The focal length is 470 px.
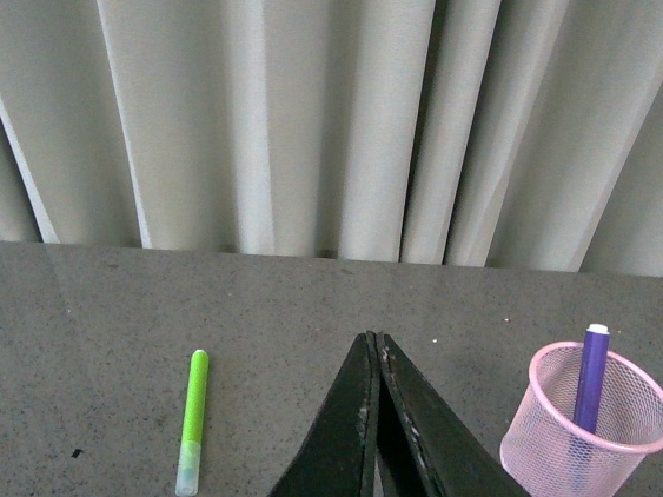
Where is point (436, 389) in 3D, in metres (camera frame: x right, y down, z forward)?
(0.097, 0.130, 0.433)

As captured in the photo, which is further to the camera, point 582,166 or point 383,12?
point 582,166

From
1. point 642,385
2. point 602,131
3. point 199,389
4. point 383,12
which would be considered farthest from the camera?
point 602,131

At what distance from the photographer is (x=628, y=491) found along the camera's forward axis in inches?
14.15

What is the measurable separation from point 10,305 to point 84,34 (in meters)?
0.296

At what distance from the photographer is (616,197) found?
1.987 ft

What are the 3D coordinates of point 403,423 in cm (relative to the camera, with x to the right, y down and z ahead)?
(1.1, 2.7, 7.2)

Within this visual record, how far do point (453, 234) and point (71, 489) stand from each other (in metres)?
0.481

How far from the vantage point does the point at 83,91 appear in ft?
1.681

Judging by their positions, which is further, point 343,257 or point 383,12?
point 343,257

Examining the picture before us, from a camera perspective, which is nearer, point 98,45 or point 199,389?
point 199,389

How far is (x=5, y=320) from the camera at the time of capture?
471 mm

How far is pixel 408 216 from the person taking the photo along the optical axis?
0.587 m

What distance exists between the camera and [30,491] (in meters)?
0.325

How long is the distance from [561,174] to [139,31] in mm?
490

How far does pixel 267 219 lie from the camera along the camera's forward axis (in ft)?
1.891

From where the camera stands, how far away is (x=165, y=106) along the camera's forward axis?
503mm

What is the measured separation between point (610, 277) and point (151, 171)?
0.589 meters

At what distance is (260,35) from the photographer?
17.63 inches

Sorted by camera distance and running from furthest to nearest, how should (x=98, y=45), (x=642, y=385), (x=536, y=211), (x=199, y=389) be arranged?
(x=536, y=211) → (x=98, y=45) → (x=199, y=389) → (x=642, y=385)

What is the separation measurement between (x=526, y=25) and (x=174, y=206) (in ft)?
1.411

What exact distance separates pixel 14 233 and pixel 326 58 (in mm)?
446

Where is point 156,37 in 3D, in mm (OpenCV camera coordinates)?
(-174, -209, 461)
